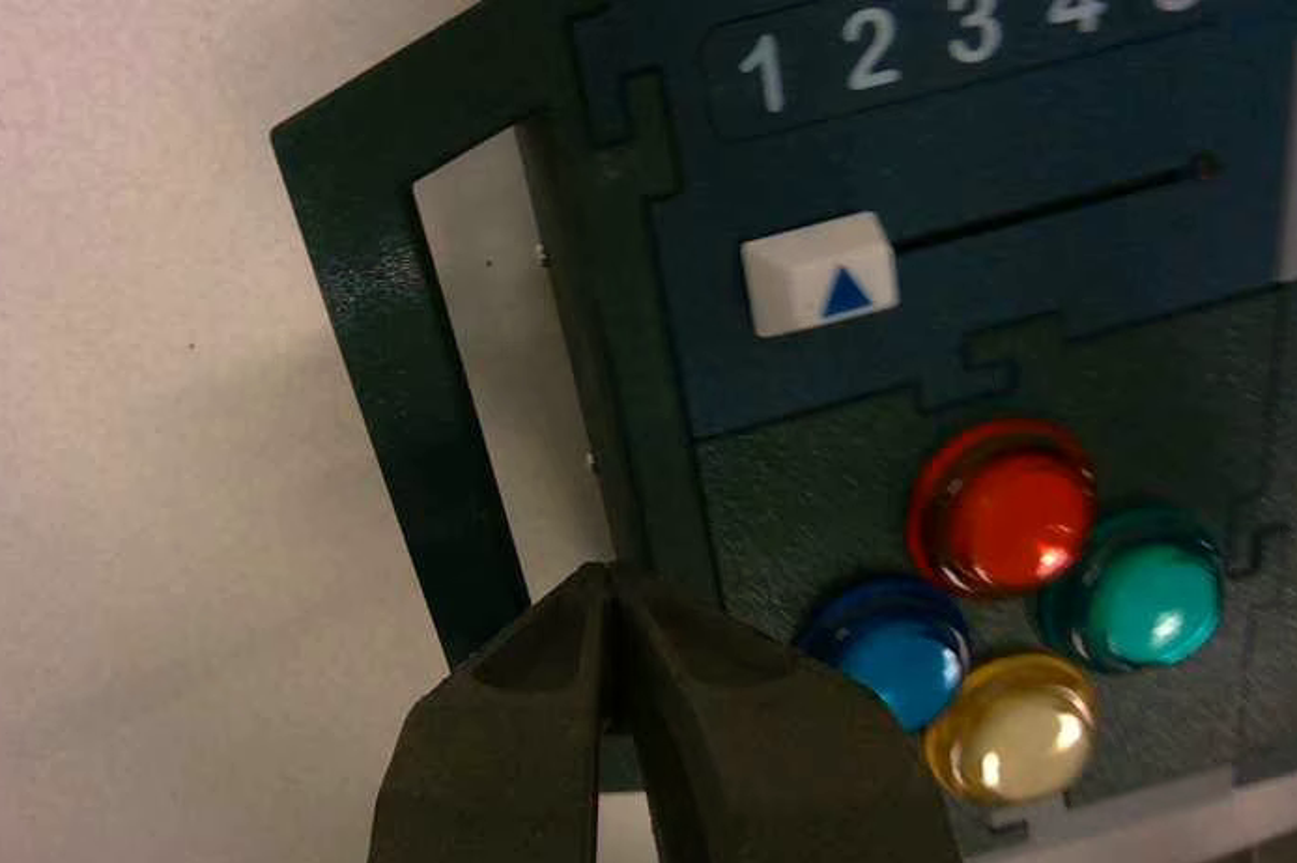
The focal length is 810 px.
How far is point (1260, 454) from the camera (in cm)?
13.9
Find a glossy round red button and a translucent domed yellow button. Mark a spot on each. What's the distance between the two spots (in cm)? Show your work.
Glossy round red button: at (1002, 499), depth ≈ 12.7 cm
Translucent domed yellow button: at (1006, 746), depth ≈ 14.6 cm
Gap in the image plane ≈ 4.7 cm
Depth gap = 14.6 - 12.7 = 1.9 cm
Straight-line distance = √(gap in the image plane² + depth gap²) = √(4.7² + 1.9²) = 5.1 cm
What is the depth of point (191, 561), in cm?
22.1
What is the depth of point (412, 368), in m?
0.117
